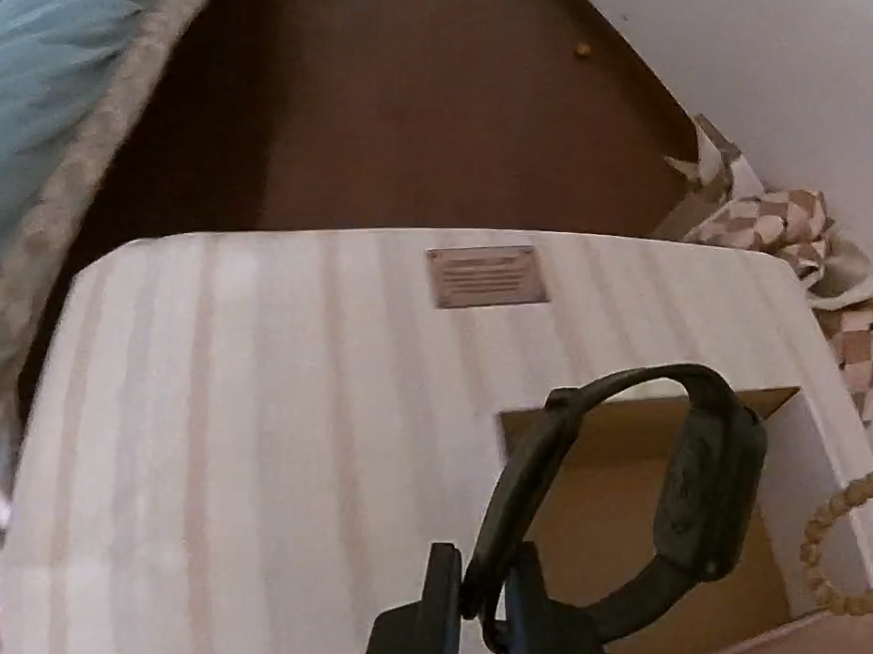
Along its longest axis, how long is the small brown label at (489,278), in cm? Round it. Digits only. 7
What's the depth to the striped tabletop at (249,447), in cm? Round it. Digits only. 29
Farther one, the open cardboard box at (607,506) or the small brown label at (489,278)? small brown label
